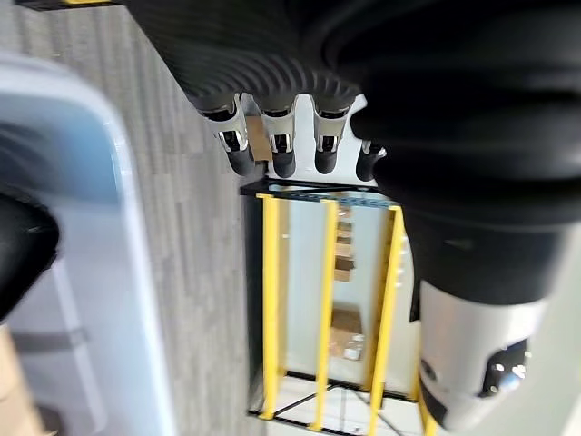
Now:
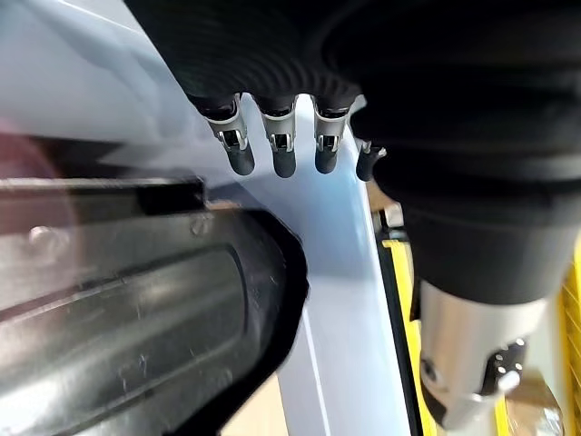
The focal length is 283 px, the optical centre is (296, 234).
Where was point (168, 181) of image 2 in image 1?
out of view
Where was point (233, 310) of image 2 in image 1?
out of view
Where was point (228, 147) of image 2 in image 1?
on the gripper
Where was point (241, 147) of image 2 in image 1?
on the gripper
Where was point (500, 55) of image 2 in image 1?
on the gripper
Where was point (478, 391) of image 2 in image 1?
on the gripper
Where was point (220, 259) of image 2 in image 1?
out of view
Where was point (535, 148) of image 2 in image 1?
on the gripper
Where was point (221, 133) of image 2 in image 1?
on the gripper
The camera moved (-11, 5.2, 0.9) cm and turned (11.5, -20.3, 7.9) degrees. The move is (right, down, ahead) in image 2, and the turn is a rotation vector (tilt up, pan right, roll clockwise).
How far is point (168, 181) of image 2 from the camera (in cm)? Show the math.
Same point in image 1: out of view, so can't triangulate
Estimated depth ≈ 15.0 cm
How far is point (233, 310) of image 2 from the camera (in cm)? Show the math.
Same point in image 1: out of view, so can't triangulate
Estimated depth ≈ 18.1 cm
